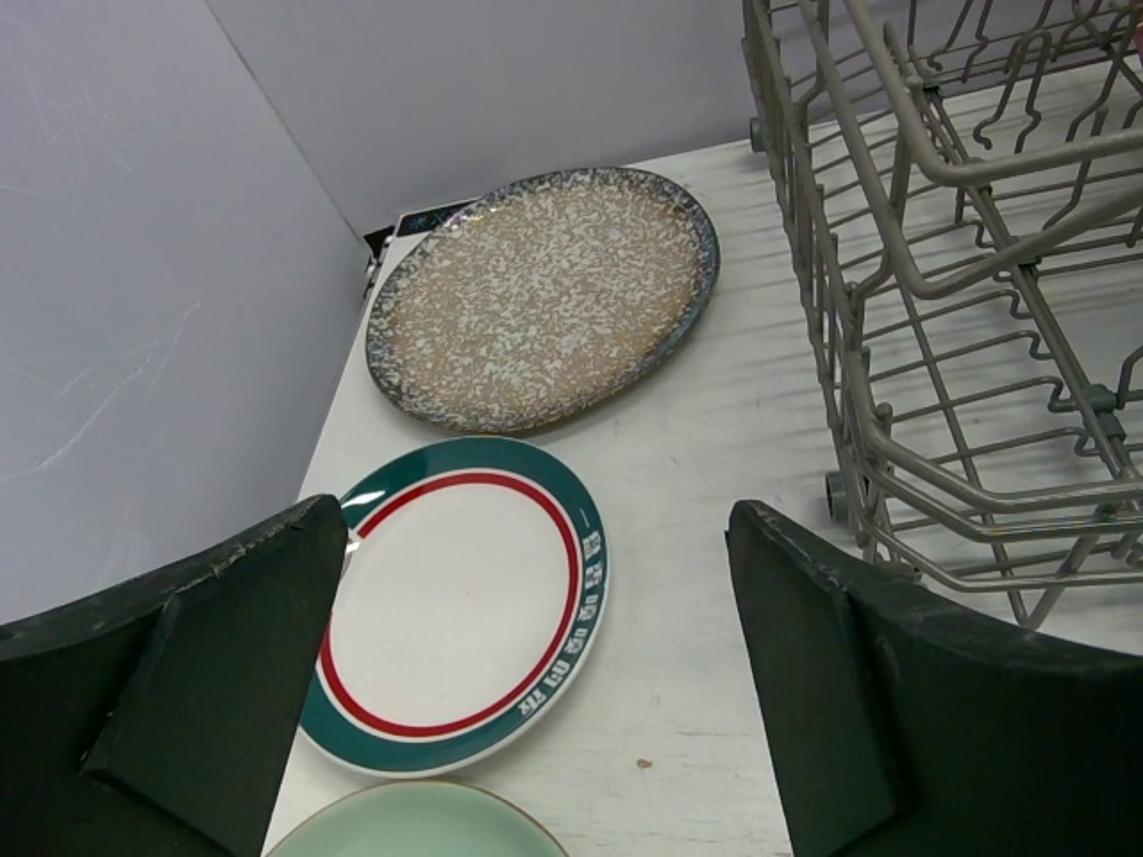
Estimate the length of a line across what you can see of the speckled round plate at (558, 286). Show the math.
True span ≈ 27.0 cm
Edge pixels: (382, 390), (700, 208)
Span in the image = √((700 − 382)² + (390 − 208)²) = 366 px
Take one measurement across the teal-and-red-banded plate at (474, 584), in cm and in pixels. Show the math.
True span ≈ 19.3 cm
Edge pixels: (432, 774), (495, 439)
Span in the image = √((495 − 432)² + (774 − 439)²) = 341 px
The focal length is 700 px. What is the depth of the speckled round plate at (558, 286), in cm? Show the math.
Distance = focal length × true span / span in the image = 700 × 27.0 / 366 = 51.6 cm
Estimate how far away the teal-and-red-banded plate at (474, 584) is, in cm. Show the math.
Distance = focal length × true span / span in the image = 700 × 19.3 / 341 = 39.6 cm
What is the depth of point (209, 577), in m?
0.097
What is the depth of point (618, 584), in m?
0.378
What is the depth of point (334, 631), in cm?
40.5
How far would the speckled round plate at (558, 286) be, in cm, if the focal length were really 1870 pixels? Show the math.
Distance = focal length × true span / span in the image = 1870 × 27.0 / 366 = 138.0 cm
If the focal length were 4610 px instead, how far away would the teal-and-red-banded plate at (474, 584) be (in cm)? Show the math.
Distance = focal length × true span / span in the image = 4610 × 19.3 / 341 = 260.9 cm
